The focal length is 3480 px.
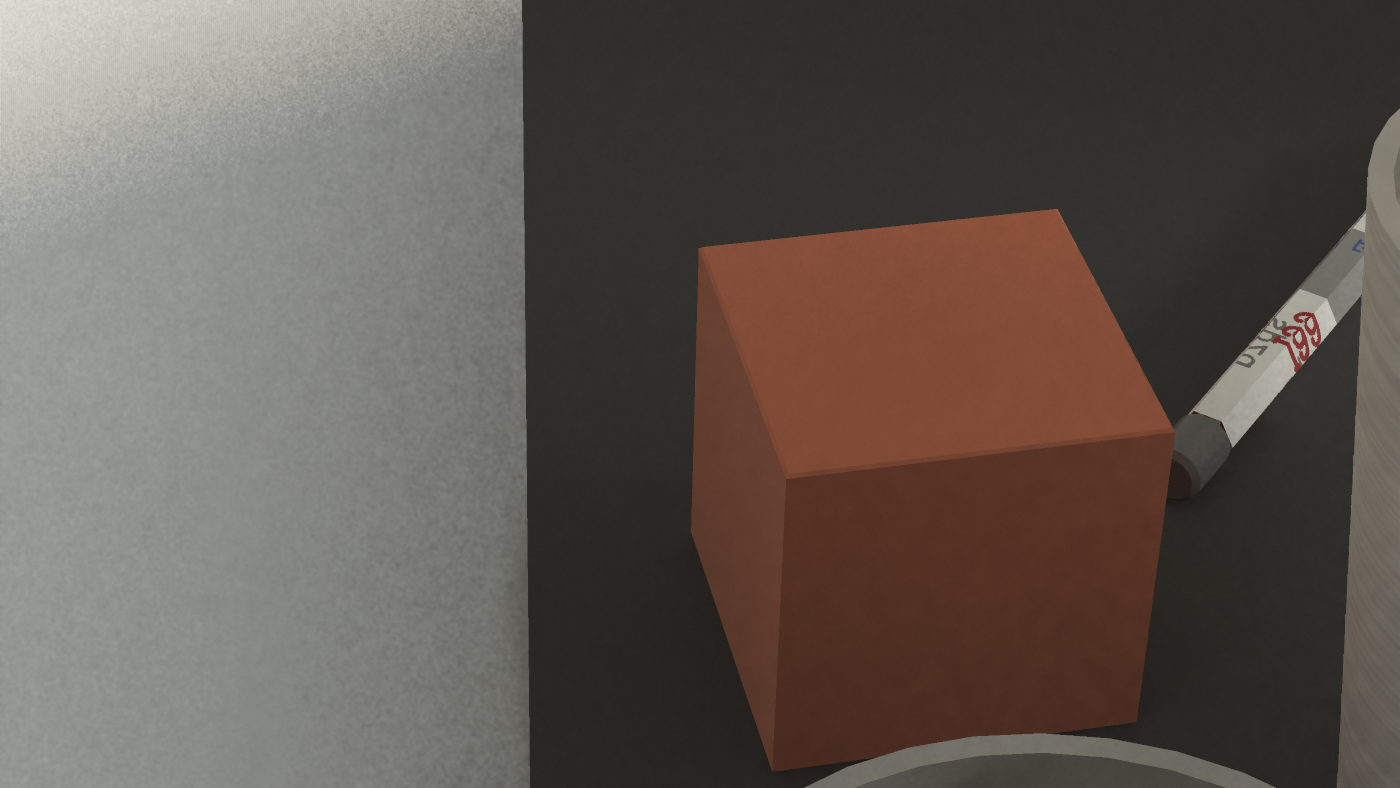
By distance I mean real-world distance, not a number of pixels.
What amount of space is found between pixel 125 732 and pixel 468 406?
2.28 inches

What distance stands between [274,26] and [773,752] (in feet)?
0.611

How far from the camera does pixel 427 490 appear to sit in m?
0.380

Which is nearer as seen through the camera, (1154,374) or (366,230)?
(366,230)

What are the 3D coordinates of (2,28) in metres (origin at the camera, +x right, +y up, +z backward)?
(-0.058, 0.030, -0.290)

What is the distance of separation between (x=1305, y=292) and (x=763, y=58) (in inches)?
4.72

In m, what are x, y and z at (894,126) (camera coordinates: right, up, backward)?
(0.034, 0.047, -0.617)

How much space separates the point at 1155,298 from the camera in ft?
1.893

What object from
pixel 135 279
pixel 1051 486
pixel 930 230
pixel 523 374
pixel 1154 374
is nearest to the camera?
pixel 135 279

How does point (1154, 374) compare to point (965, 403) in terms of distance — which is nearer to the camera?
point (965, 403)

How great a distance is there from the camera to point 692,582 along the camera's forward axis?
517mm

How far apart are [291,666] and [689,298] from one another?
215mm

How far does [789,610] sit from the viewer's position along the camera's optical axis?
0.467m

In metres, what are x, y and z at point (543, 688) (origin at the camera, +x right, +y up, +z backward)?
(-0.022, -0.042, -0.498)

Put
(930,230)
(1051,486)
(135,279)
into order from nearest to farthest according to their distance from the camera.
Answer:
(135,279) → (1051,486) → (930,230)

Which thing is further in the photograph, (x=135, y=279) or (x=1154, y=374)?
(x=1154, y=374)

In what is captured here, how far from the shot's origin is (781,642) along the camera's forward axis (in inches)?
18.50

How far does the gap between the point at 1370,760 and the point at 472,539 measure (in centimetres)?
13.1

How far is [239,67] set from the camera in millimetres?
321

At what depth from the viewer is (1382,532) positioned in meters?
0.428

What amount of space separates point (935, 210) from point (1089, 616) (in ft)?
0.436

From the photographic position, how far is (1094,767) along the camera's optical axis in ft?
1.209

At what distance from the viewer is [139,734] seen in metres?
0.347
